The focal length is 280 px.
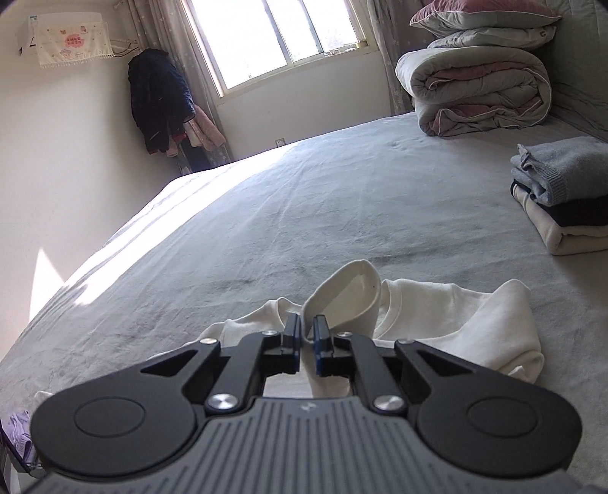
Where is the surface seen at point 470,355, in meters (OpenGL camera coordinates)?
(0.130, -0.082, -0.186)

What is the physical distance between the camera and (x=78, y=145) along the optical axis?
1446 millimetres

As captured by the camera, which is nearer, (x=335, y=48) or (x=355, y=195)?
(x=355, y=195)

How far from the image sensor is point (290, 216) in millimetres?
607

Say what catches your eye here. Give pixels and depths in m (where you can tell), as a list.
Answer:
- sleeve cuff (342, 300)
- rolled quilt (479, 91): 0.636 m

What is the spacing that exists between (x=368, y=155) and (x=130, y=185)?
6.636 ft

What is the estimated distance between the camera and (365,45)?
182.6cm

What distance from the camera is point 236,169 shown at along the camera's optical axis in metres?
1.320

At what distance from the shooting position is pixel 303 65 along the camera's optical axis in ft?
6.543

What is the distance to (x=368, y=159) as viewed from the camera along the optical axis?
0.768 metres

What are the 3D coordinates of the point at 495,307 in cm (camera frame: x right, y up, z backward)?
(16.2, -4.7, -19.9)

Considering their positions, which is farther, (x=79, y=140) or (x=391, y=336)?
(x=79, y=140)

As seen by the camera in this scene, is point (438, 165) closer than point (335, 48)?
Yes

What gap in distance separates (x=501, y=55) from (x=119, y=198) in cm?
244.1

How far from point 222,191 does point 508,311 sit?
3.300 feet

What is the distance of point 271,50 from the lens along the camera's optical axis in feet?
6.697

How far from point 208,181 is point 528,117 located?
54.09 inches

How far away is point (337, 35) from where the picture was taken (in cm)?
191.6
